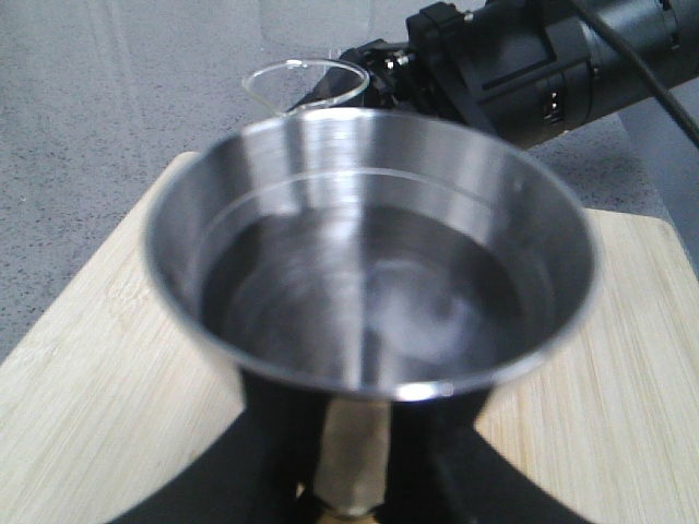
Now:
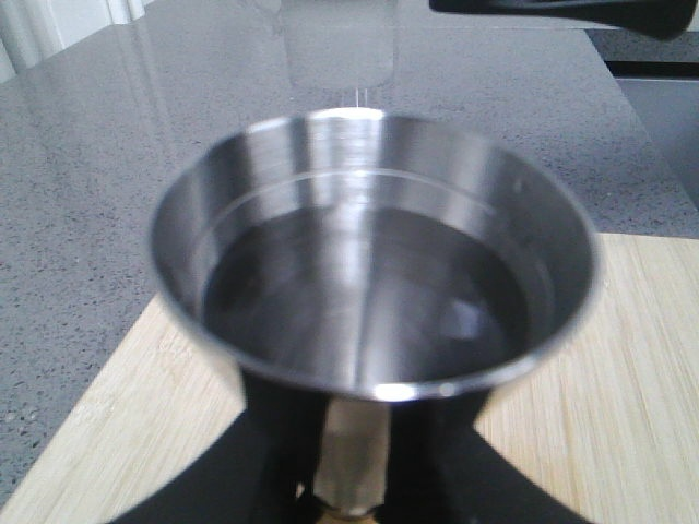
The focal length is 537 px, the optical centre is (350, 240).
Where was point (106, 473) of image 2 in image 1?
[45, 417]
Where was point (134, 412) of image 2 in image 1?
[79, 357]
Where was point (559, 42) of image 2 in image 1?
hidden
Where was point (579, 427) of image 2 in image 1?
[531, 390]
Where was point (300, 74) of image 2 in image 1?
[273, 25]
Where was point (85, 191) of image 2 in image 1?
[35, 128]
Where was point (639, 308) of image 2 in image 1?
hidden
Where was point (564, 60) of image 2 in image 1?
hidden
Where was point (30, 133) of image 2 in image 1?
out of view
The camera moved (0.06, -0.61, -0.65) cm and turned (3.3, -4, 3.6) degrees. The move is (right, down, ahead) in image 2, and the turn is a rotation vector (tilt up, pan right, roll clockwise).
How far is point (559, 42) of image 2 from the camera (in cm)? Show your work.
In image 1: hidden, so can't triangulate
Estimated depth ≈ 62.3 cm
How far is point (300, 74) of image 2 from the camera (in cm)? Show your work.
In image 1: (273, 25)
Lens distortion: small
Corrected for the turn = (273, 25) rotated by (-3.3, 4, -3.6) degrees = (300, 66)
Shift in y = 66 - 74 = -8 px, too small to triangulate
Estimated depth ≈ 56.8 cm
